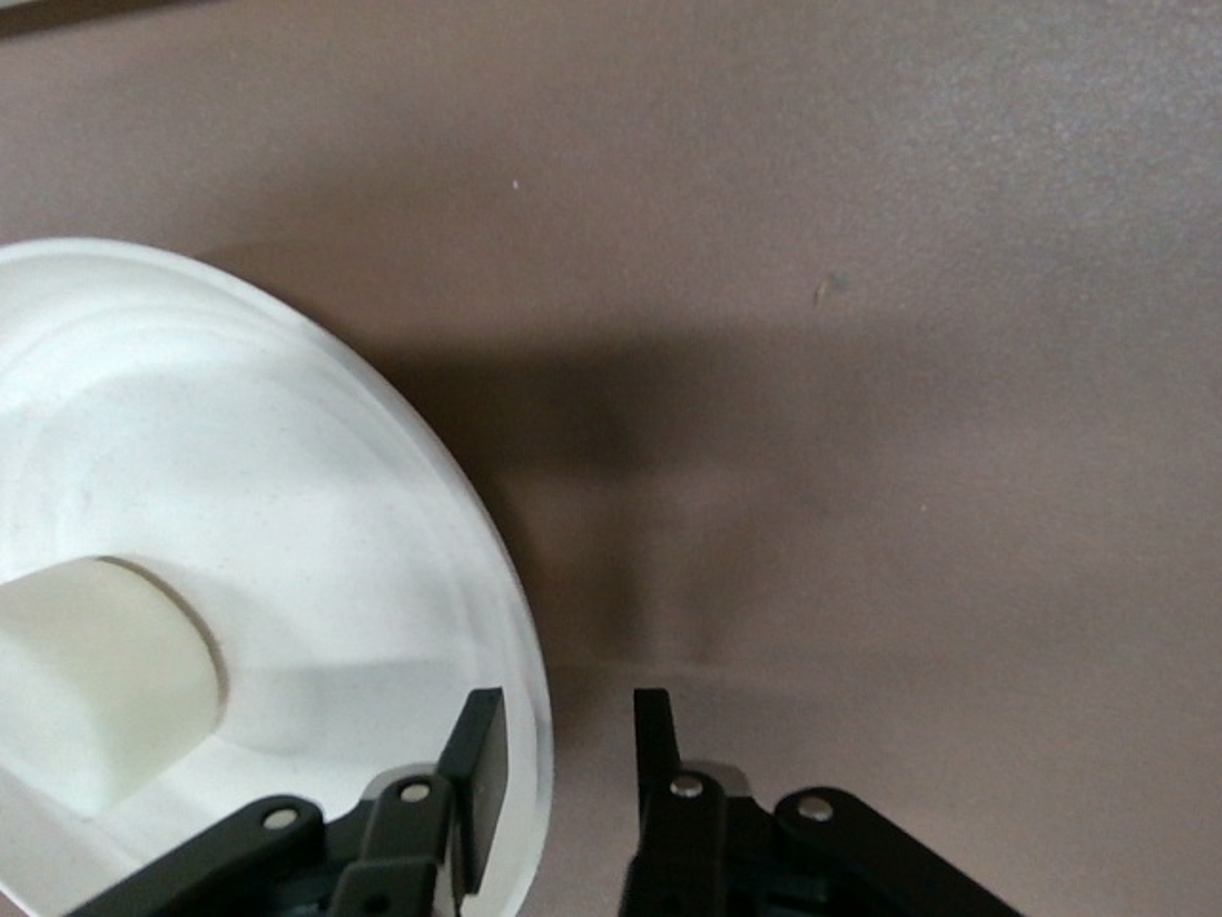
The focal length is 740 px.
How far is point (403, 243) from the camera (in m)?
0.153
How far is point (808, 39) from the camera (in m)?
0.125
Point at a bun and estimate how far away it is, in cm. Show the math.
Position in the image: (98, 671)
Edge pixels: (112, 560), (112, 807)
Span in the image = 807 - 560 = 247 px
Physical span ~ 6.1 cm
Distance from the camera = focal length * physical span / span in the image = 740 * 6.1 / 247 = 18.3 cm
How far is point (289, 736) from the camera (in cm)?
19.4
